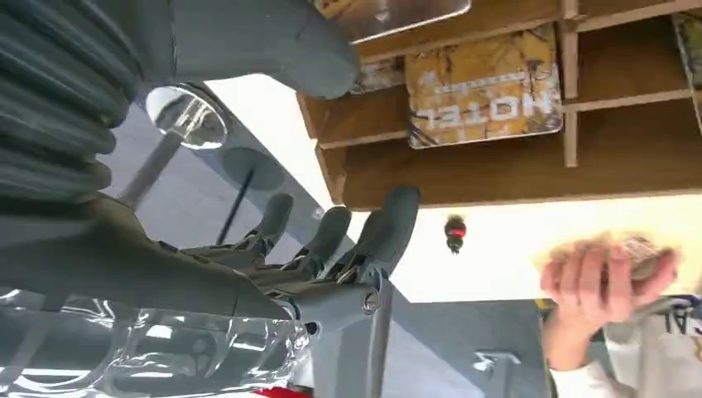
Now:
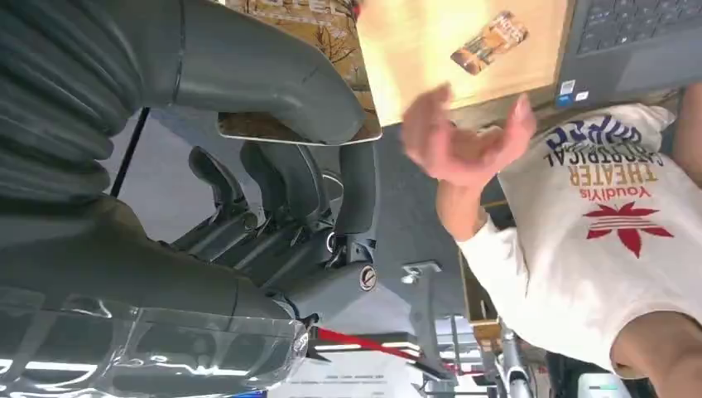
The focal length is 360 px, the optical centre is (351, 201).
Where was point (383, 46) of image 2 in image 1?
[489, 248]
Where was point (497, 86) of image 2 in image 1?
hidden
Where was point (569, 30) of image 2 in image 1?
out of view
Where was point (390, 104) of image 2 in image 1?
[489, 286]
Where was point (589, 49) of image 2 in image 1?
out of view
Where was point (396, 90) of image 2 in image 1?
[497, 278]
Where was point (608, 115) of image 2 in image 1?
out of view
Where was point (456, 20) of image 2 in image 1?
[577, 238]
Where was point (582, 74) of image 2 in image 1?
out of view
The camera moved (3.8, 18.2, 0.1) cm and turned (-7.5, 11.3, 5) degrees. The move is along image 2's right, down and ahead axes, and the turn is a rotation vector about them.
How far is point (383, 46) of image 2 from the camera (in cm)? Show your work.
Same point in image 1: (489, 248)
Lens distortion: small
Corrected for the turn = (489, 248) rotated by (7.5, -11.3, -5) degrees = (413, 191)
Shift in y = 191 − 46 = 145 px
Pixels from centre = 191 − 201 = -10 px
Depth = (focal length × move down − pixels from centre × move ahead) / shift = (360 × 18.2 − (-10) × 0.1) / 145 = (6552 − (-1)) / 145 = 6553 / 145 = 45.2 cm
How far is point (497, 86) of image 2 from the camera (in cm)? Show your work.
Same point in image 1: hidden, so can't triangulate
Depth ≈ 50.8 cm
